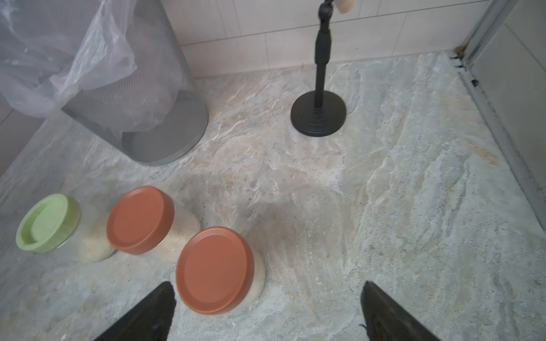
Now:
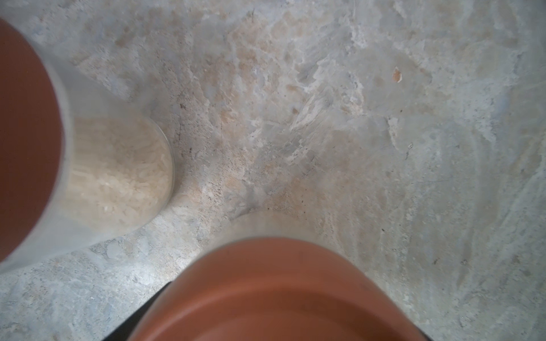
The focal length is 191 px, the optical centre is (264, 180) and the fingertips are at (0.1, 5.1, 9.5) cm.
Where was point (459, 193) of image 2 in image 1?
[332, 219]
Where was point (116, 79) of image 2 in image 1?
[179, 201]
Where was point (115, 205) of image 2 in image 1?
[176, 248]
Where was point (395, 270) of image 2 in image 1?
[307, 264]
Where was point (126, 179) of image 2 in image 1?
[182, 236]
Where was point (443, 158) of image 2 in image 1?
[319, 205]
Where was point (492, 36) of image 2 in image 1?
[329, 153]
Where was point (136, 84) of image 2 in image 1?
[186, 202]
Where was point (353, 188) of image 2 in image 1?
[280, 226]
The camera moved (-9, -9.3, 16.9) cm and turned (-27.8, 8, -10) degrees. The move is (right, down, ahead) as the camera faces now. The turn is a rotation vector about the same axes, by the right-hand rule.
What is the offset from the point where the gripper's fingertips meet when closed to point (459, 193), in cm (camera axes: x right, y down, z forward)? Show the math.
In image 1: (332, 219)
Lens distortion: small
With the camera's turn undone = (332, 219) rotated by (27.8, -8, 10) degrees = (304, 134)
Disparity in x = 304 - 459 = -155 px
Pixels from centre = 304 - 264 = 40 px
Depth = (focal length * move right - pixels from centre * move ahead) / disparity = (191 * (-9) - 40 * 16.9) / (-155) = (-1719 - 676) / (-155) = -2395 / (-155) = 15.5 cm
Right of the camera = (x - centre x) * depth / focal length = (459 - 264) * 15.5 / 191 = 15.8 cm
Down from the camera = (y - centre y) * depth / focal length = (193 - 180) * 15.5 / 191 = 1.1 cm
Offset = (right, down, depth) - fingertips = (15.8, 1.1, 15.5) - (0.1, 5.1, 9.5) = (15.7, -4.0, 6.0) cm
Would the fingertips close on that exact spot? no
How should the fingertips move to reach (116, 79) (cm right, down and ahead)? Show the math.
In image 1: (179, 201)
Lens distortion: small
With the camera's turn undone = (179, 201) rotated by (27.8, -8, 10) degrees = (141, 81)
Disparity in x = 141 - 116 = 25 px
Pixels from centre = 141 - 264 = -123 px
Depth = (focal length * move right - pixels from centre * move ahead) / disparity = (191 * (-9) - (-123) * 16.9) / 25 = (-1719 - (-2078.7)) / 25 = 359.7 / 25 = 14.4 cm
Right of the camera ≈ -11.1 cm
Down from the camera ≈ -7.1 cm
Offset = (right, down, depth) - fingertips = (-11.1, -7.1, 14.4) - (0.1, 5.1, 9.5) = (-11.2, -12.2, 4.9) cm
Would the fingertips close on that exact spot? no
